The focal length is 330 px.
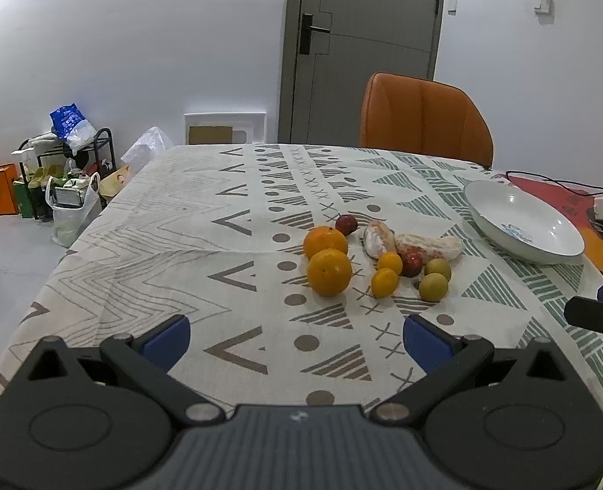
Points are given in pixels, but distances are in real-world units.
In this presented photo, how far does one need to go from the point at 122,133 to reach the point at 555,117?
2144 mm

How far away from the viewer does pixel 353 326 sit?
252mm

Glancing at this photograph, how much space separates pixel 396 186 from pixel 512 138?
1.03 meters

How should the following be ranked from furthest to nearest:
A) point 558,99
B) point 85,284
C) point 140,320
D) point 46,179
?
point 46,179, point 558,99, point 85,284, point 140,320

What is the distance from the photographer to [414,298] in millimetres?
284

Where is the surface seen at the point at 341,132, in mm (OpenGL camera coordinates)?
(237, 656, -1801)

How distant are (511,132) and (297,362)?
137.5 cm

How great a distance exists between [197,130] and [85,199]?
719mm

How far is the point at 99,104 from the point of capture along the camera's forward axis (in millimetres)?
1501

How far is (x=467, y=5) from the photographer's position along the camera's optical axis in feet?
3.86

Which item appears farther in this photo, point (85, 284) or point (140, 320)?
point (85, 284)

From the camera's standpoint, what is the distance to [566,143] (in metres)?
0.81

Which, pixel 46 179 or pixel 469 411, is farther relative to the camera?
pixel 46 179

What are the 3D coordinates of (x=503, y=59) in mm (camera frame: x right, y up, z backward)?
(894, 814, -1049)

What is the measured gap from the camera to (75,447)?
40 millimetres

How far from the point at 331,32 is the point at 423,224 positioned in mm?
1551

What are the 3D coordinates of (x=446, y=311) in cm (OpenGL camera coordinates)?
(13.2, -6.1, -27.2)

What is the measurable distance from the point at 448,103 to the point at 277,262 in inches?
34.17

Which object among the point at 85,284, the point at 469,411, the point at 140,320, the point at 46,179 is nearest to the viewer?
the point at 469,411

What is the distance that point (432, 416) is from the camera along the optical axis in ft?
0.18

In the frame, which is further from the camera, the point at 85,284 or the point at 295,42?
the point at 295,42

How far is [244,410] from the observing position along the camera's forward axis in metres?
0.06

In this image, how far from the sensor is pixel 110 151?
1.64 meters
